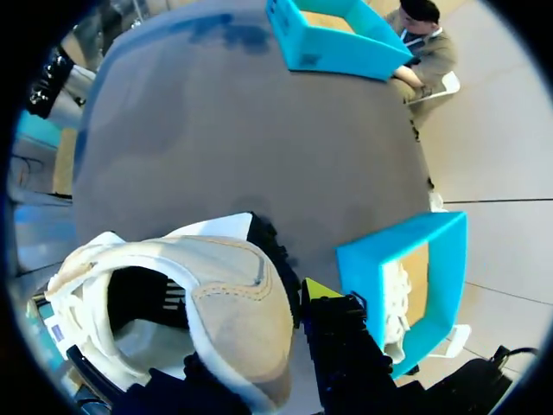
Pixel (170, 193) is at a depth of 28.3 cm.
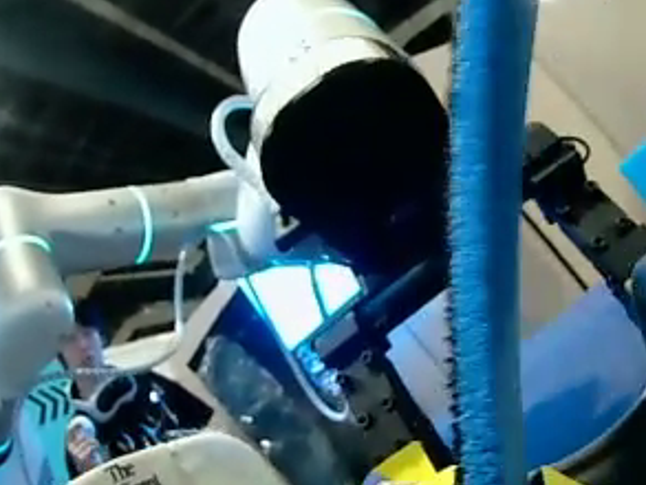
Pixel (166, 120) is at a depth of 461.2 cm.
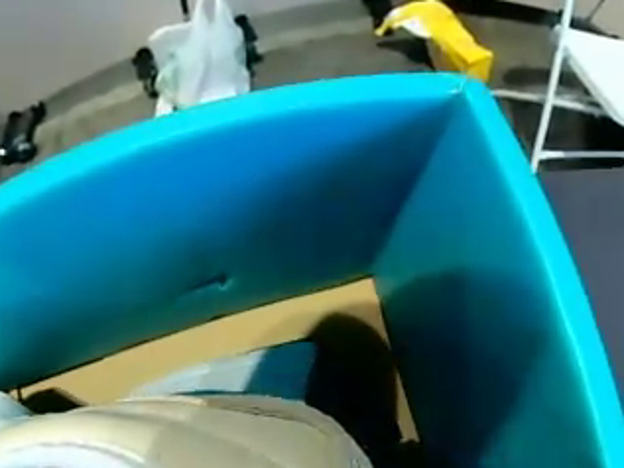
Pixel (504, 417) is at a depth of 9.3 cm.
